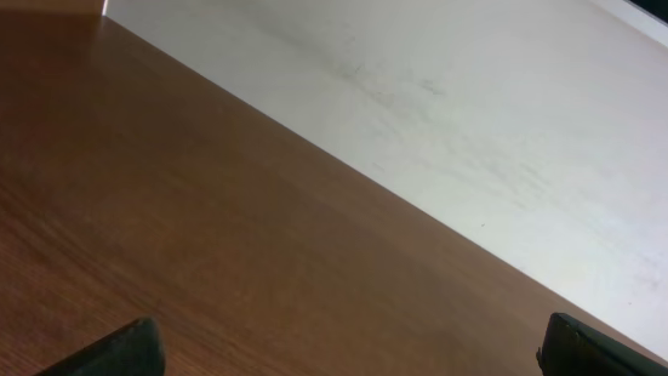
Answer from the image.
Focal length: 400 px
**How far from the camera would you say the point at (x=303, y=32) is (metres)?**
Around 0.598 m.

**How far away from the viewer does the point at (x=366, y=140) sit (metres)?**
Around 0.627 m.

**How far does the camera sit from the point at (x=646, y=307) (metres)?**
Around 0.592 m.

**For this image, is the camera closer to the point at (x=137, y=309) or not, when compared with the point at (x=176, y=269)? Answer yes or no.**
Yes.

